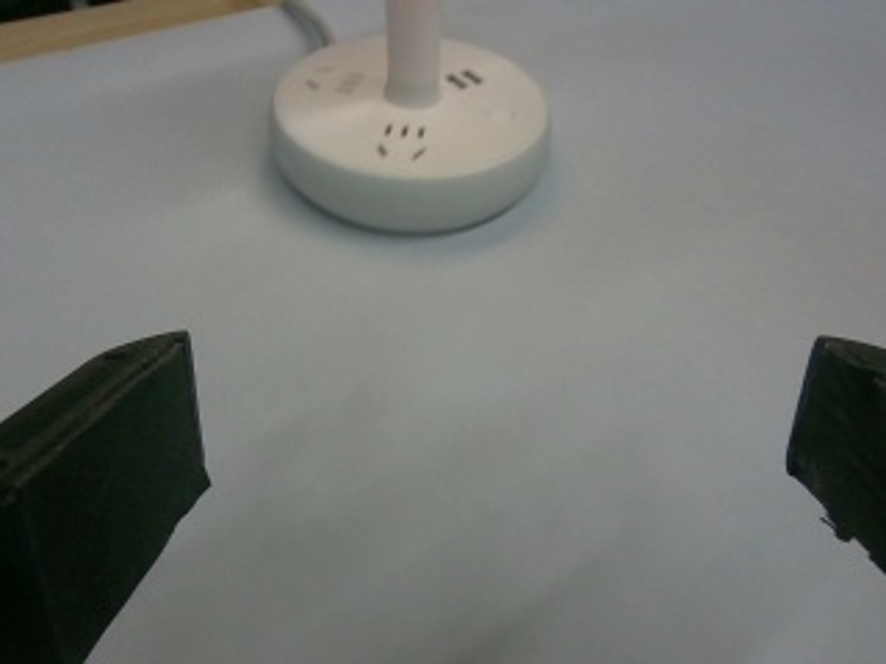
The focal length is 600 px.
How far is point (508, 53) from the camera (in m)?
0.343
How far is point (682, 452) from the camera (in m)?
0.184
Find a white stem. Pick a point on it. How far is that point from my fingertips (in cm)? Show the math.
Where the fingertips would meet: pixel (488, 372), depth ≈ 11.4 cm
White stem: pixel (413, 76), depth ≈ 23.6 cm
Ahead = object depth − fingertip depth = 23.6 − 11.4 = 12.2 cm
Right of the fingertips ≈ -1.9 cm
Down from the fingertips ≈ -10.8 cm
Distance = √(ahead² + right² + down²) = √(12.2² + (-1.9)² + (-10.8)²) = 16.4 cm
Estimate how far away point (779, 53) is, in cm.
36.5
